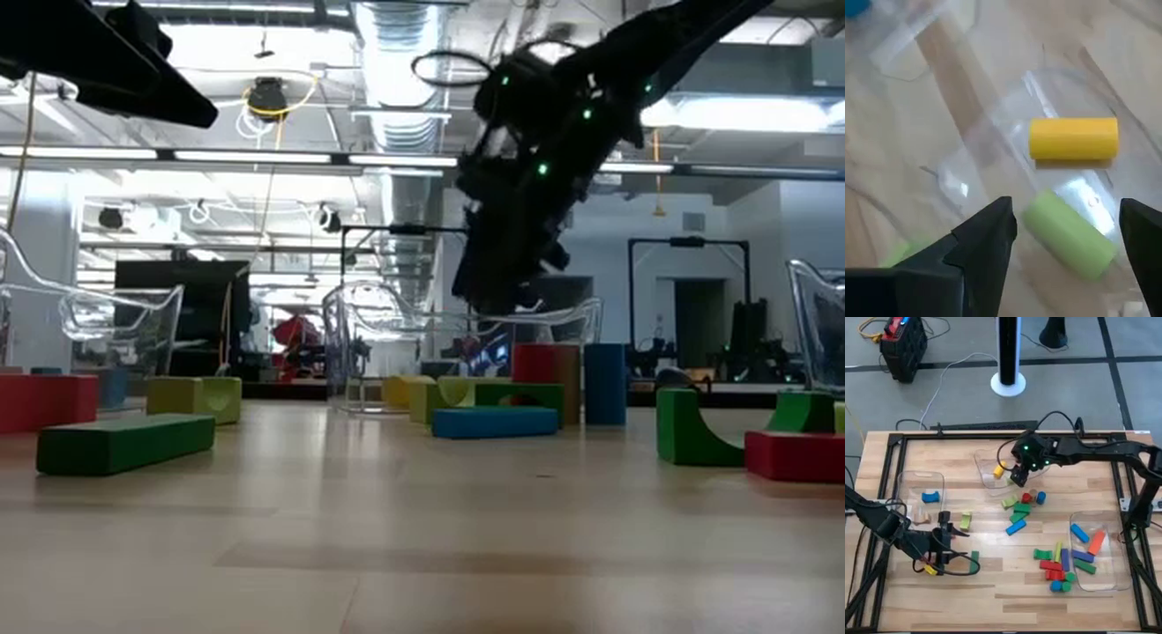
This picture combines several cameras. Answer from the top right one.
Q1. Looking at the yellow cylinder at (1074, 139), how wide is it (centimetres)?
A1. 2.9 centimetres

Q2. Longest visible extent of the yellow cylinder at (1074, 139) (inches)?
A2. 2.4 inches

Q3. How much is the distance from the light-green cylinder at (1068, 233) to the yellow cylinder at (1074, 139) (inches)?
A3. 2.6 inches

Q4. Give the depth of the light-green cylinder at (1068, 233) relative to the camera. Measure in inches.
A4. 7.7 inches

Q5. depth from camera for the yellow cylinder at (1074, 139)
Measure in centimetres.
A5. 19.6 centimetres

